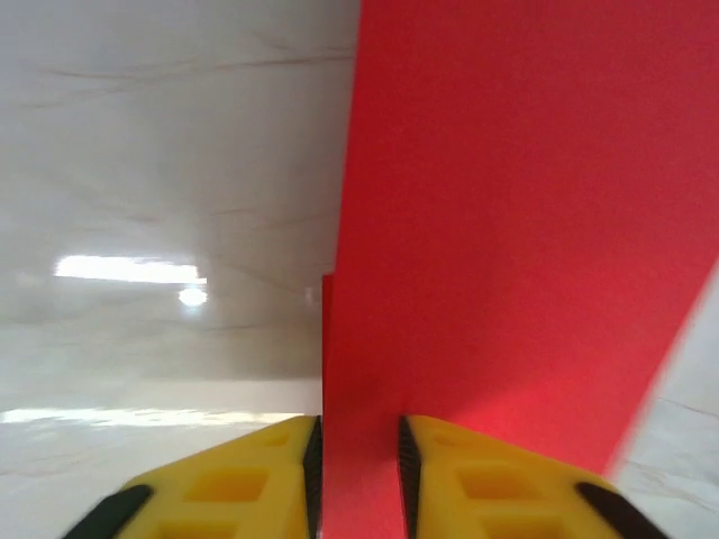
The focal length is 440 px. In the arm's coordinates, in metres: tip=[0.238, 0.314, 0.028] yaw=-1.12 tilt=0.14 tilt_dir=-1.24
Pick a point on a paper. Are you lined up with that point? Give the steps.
Paper: at (517, 225)
Going straight down, the gripper lands at: (361, 436)
Offset right in the picture ≈ 0.029 m
Offset up in the picture ≈ 0.044 m
Picture right, in the arm's axes = (cos(yaw), sin(yaw)) = (cos(-1.12), sin(-1.12)) = (0.436, -0.900)
Picture up, in the arm's axes = (-sin(yaw), cos(yaw)) = (0.900, 0.436)
Move = offset right · picture right + offset up · picture up = 0.029 · (0.436, -0.900) + 0.044 · (0.900, 0.436) = (0.052, -0.007) m
Goal = tip + move = (0.238, 0.314) + (0.052, -0.007) = (0.290, 0.307) m
Distance to move = √(0.052² + (-0.007)²) = 0.052 m
Lined up (within 0.02 m)? 0.052 ≥ 0.02, so no
